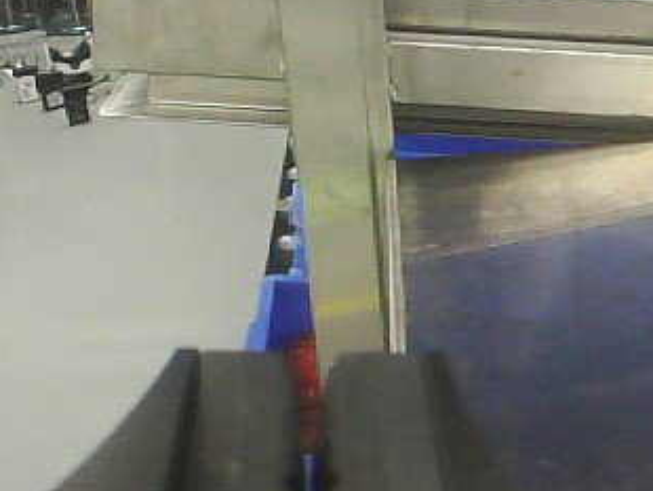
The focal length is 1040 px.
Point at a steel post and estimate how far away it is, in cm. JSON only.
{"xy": [331, 41], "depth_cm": 62.4}
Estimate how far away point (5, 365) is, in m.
1.909
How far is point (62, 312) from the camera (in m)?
2.080
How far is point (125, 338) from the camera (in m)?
1.987
